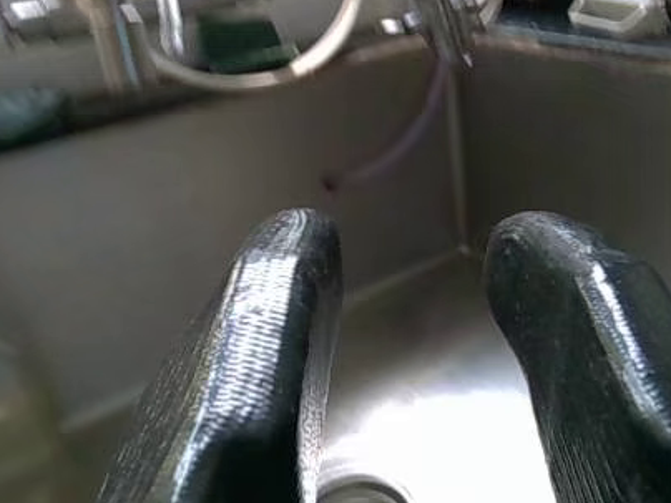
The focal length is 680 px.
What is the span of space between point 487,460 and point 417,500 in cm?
5.8

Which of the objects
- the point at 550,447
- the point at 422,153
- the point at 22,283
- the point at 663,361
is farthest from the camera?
the point at 422,153

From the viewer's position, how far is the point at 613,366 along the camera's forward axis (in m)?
0.06

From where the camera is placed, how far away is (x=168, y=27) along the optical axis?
1.450 ft

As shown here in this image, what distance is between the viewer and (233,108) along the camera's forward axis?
51.6cm

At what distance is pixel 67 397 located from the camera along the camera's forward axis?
1.757ft

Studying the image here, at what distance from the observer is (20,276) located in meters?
0.48

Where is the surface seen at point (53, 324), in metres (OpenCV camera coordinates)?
(-0.208, 0.053, 0.509)

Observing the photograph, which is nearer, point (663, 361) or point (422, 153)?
point (663, 361)

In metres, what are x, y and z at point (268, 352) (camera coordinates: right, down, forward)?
(-0.006, 0.009, 0.063)

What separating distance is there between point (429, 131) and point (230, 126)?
0.19 m

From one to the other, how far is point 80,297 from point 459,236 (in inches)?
13.95

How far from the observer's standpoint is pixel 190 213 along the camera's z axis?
0.53 metres

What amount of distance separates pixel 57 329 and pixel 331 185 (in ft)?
0.80

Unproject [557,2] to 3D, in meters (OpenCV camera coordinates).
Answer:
(0.194, -0.218, 0.555)

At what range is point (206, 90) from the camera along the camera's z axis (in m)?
0.49

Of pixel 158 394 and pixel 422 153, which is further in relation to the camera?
pixel 422 153

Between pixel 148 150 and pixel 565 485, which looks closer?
pixel 565 485

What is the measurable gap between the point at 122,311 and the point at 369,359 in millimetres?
205

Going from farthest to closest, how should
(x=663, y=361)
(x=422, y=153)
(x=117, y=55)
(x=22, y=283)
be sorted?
1. (x=422, y=153)
2. (x=22, y=283)
3. (x=117, y=55)
4. (x=663, y=361)

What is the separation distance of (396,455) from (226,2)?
1.169 ft

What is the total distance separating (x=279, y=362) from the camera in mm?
62

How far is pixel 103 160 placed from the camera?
48.2cm
